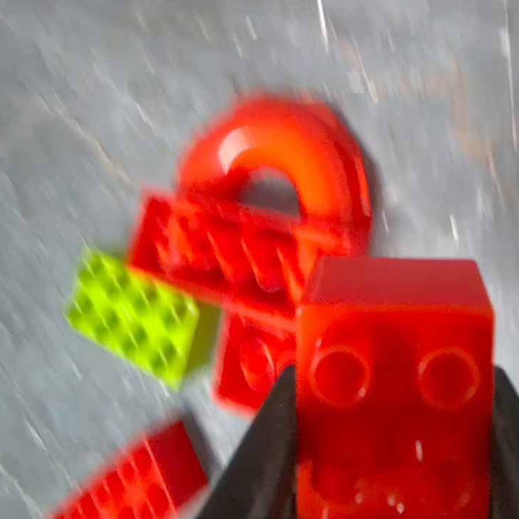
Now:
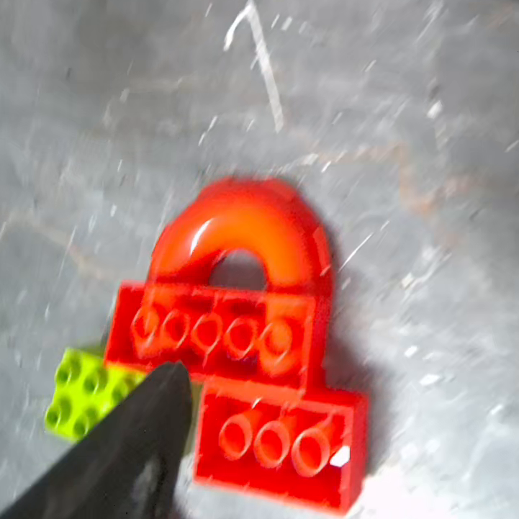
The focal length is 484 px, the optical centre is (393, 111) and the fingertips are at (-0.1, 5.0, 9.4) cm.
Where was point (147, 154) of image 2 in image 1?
[178, 57]
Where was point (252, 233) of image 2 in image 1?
[287, 156]
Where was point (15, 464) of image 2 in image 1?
[39, 350]
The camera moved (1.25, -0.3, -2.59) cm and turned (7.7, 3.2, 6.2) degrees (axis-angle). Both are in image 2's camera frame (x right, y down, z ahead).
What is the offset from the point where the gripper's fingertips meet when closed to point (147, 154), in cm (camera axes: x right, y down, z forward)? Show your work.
In image 1: (178, 57)
Lens distortion: small
Corrected for the turn = (178, 57) rotated by (-7.7, -3.2, -6.2) degrees = (144, 147)
Shift in y = 147 - 154 = -7 px, too small to triangulate
Depth ≈ 25.6 cm
Right of the camera ≈ -13.0 cm
Down from the camera ≈ 2.1 cm
Offset = (right, down, depth) - fingertips = (-13.0, 2.1, 25.6) - (-0.1, 5.0, 9.4) = (-12.9, -2.9, 16.2) cm
Would closing now pinch that exact spot? no
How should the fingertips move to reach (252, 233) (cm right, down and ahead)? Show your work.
In image 1: (287, 156)
Lens distortion: small
Corrected for the turn = (287, 156) rotated by (-7.7, -3.2, -6.2) degrees = (265, 237)
Shift in x = 265 - 252 = 13 px
Pixels from centre = 265 - 393 = -128 px
Depth = (focal length * move right - pixels from centre * move ahead) / shift = (484 * 1.25 - (-128) * (-2.59)) / 13 = (605 - 331.52) / 13 = 273.48 / 13 = 21.0 cm
Right of the camera ≈ -6.1 cm
Down from the camera ≈ 4.9 cm
Offset = (right, down, depth) - fingertips = (-6.1, 4.9, 21.0) - (-0.1, 5.0, 9.4) = (-6.0, -0.1, 11.6) cm
Would closing now pinch that exact spot? no
